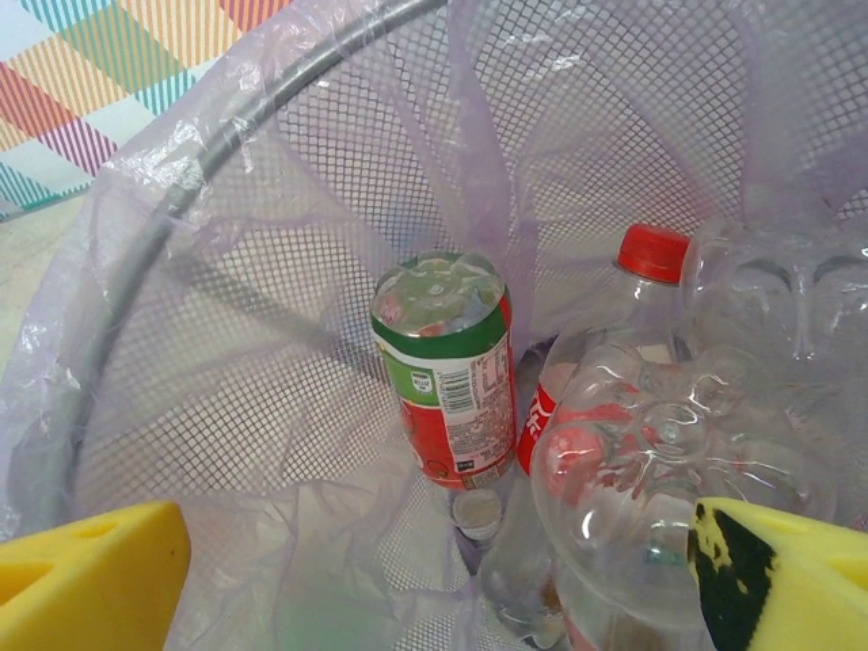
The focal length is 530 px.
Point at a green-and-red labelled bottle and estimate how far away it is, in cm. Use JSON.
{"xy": [441, 318], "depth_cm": 21.7}
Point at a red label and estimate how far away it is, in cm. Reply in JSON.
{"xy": [544, 406], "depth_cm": 25.6}
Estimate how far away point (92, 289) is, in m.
0.154
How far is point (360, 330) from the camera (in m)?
0.258
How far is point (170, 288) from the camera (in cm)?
17.3
